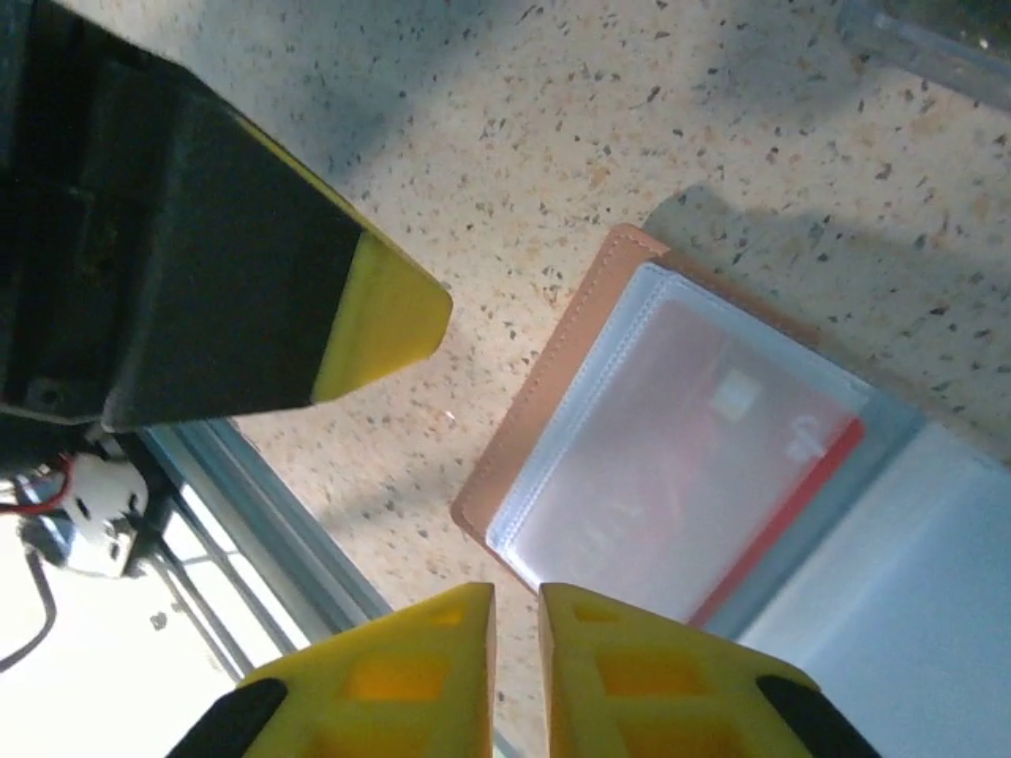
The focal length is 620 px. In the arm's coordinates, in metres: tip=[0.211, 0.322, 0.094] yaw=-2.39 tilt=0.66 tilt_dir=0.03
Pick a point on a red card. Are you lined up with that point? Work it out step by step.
Red card: at (695, 450)
Going straight down, the gripper lands at: (662, 511)
Offset right in the image ~ 0.008 m
Offset up in the image ~ 0.016 m
Image right, in the arm's axes = (cos(yaw), sin(yaw)) = (cos(-2.39), sin(-2.39)) = (-0.731, -0.683)
Image up, in the arm's axes = (-sin(yaw), cos(yaw)) = (0.683, -0.731)
Move = offset right * image right + offset up * image up = 0.008 * (-0.731, -0.683) + 0.016 * (0.683, -0.731) = (0.005, -0.017) m
New position = tip + move = (0.211, 0.322) + (0.005, -0.017) = (0.216, 0.305) m
Length of the move = sqrt(0.005**2 + (-0.017)**2) = 0.018 m
Lined up (within 0.02 m)? 0.018 < 0.02, so yes
